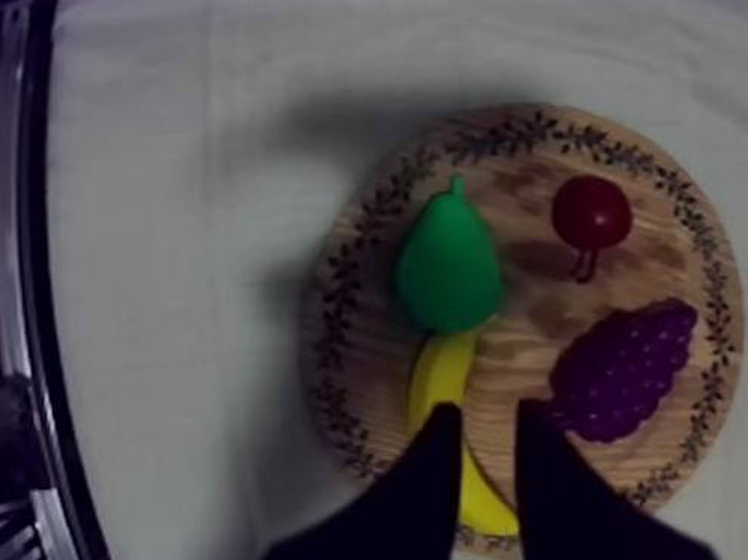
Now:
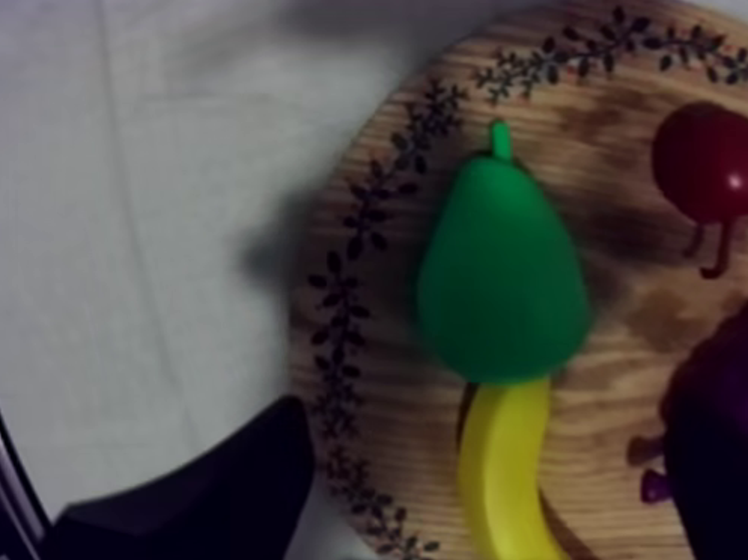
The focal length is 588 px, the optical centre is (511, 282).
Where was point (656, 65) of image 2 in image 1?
[559, 150]
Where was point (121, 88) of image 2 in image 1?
[215, 117]
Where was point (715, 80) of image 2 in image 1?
[598, 161]
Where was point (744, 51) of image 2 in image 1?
[619, 144]
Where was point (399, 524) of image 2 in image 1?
[362, 442]
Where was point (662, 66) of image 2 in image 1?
[563, 151]
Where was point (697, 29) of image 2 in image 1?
[588, 128]
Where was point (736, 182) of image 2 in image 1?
[600, 220]
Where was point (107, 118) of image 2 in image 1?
[202, 135]
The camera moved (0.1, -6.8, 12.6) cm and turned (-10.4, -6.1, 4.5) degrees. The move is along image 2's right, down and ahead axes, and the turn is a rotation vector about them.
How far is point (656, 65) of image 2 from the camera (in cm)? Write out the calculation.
In image 1: (559, 150)
Lens distortion: too large to triangulate
Estimated depth: about 22.6 cm
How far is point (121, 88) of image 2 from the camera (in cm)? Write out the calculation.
In image 1: (215, 117)
Lens distortion: too large to triangulate
Estimated depth: about 19.5 cm
